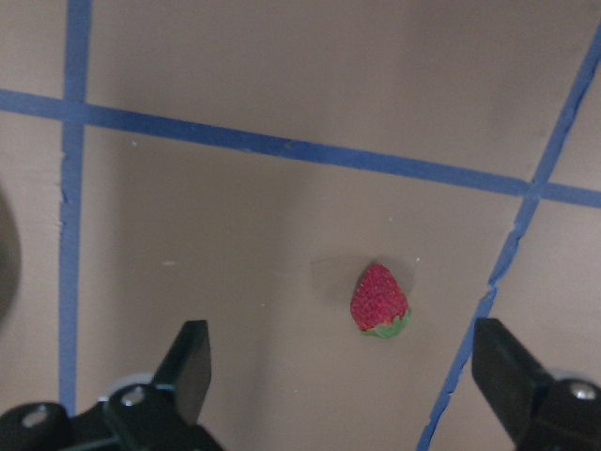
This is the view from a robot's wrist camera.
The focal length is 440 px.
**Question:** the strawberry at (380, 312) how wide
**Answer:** roughly 30 millimeters

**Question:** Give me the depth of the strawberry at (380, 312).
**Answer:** I'd say 232 millimeters.

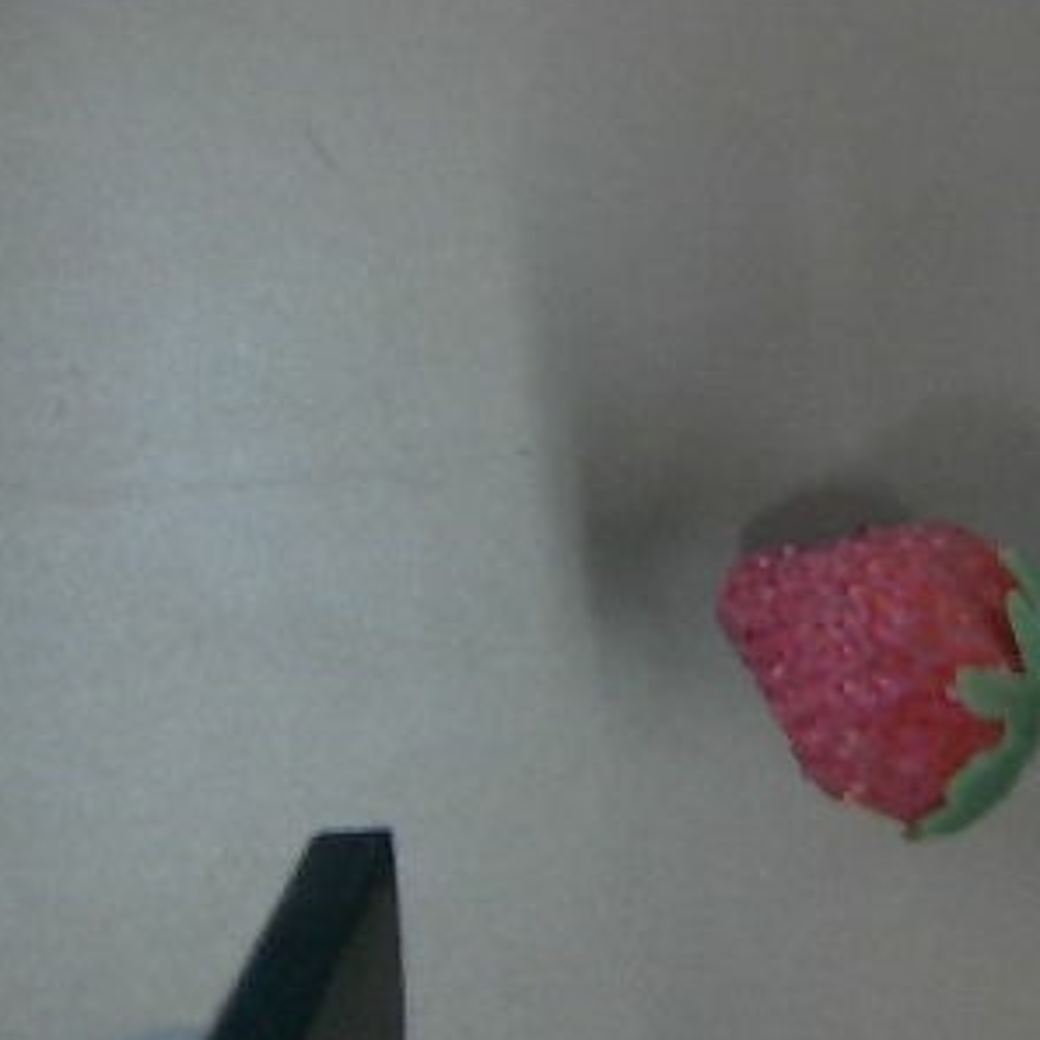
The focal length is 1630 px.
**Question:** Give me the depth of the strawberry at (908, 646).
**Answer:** I'd say 162 millimeters.

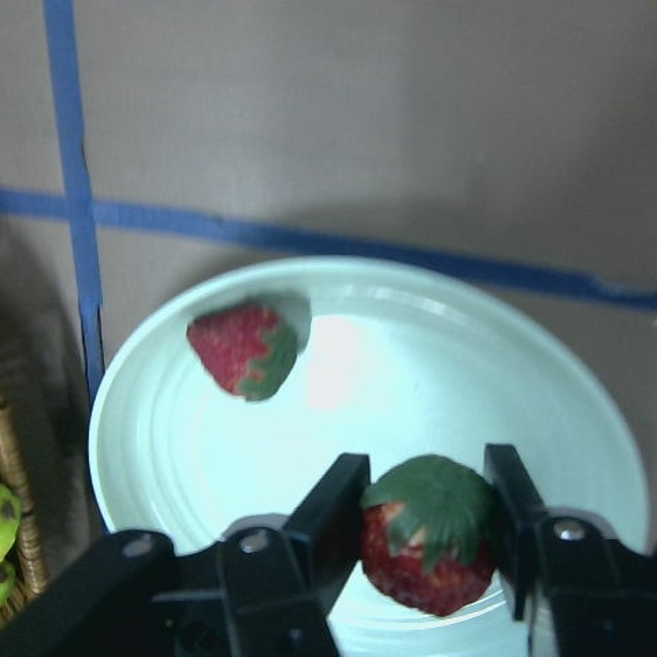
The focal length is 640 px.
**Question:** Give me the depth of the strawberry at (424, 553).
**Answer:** I'd say 132 millimeters.

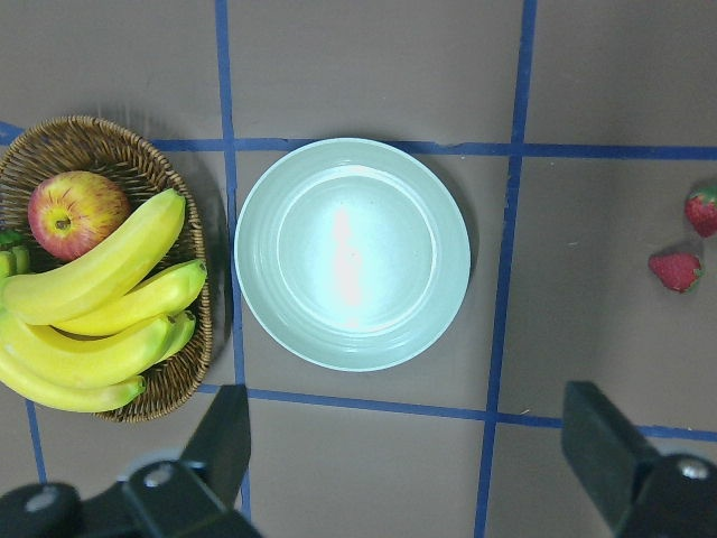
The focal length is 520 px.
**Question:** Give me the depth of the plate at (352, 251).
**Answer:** I'd say 449 millimeters.

